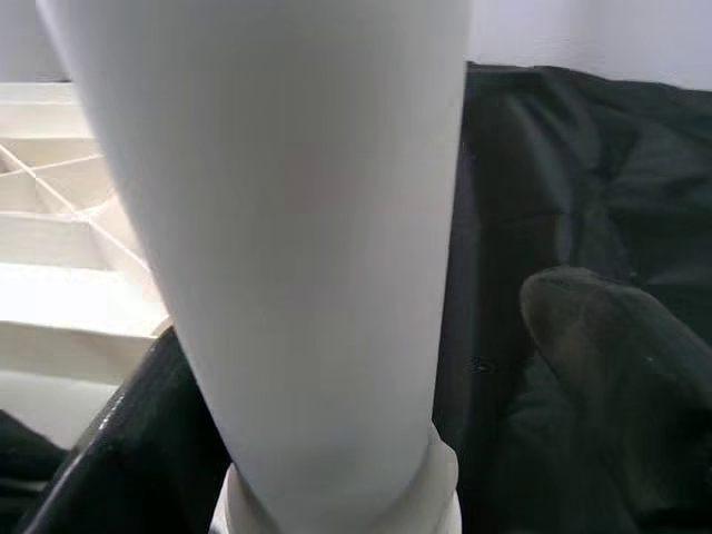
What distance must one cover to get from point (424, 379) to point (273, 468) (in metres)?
0.024

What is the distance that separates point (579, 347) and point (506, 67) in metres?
0.433

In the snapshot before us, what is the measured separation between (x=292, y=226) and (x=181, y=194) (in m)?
0.011

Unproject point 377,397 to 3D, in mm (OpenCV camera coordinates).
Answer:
(2, 17, 57)

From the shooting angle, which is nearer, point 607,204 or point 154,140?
point 154,140

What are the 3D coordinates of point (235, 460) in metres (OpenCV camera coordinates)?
(-0.018, 0.030, 0.067)

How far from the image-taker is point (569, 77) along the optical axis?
411 mm

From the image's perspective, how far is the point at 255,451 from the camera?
2.40 inches

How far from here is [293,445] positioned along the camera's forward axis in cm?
5.8

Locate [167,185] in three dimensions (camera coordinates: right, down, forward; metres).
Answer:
(-0.019, -0.007, 0.044)

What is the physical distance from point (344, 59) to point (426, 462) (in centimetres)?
6.4

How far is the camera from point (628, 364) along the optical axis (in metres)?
0.067

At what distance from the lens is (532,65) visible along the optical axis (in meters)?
0.425

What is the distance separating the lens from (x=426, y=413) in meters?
0.067

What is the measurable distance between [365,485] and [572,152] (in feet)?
1.010

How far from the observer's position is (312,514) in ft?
0.220

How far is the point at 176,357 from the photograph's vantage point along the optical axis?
0.212 ft

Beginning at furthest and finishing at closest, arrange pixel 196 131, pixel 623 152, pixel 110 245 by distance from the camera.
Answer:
1. pixel 623 152
2. pixel 110 245
3. pixel 196 131

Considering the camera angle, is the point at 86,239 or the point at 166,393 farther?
the point at 86,239

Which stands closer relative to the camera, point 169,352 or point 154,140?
point 154,140

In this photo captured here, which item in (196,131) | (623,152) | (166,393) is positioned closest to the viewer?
(196,131)

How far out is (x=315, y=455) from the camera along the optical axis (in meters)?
0.059
